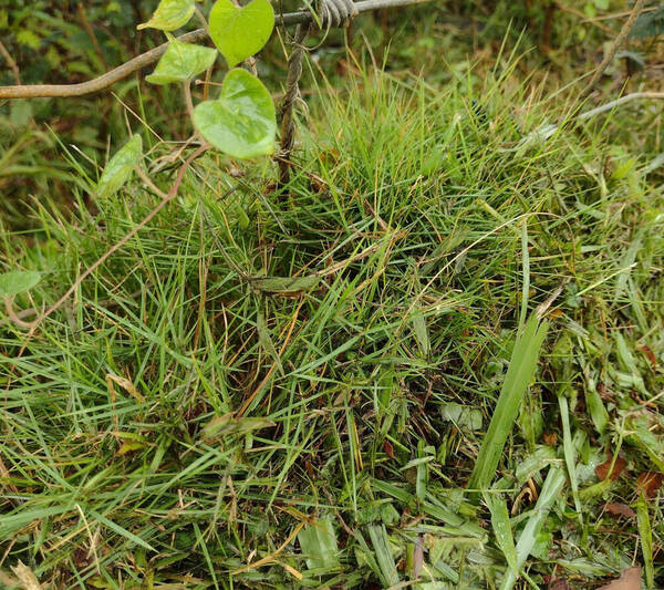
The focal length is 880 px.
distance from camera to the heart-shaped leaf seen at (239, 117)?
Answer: approx. 17.9 in
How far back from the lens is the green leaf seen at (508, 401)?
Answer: approx. 21.2 in
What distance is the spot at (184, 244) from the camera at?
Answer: approx. 23.7 in
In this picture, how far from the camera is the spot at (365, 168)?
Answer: approx. 23.9 in
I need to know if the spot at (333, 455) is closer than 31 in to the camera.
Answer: yes
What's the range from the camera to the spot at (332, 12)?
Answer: approx. 22.3 in
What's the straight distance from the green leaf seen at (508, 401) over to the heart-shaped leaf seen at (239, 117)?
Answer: approx. 9.3 in
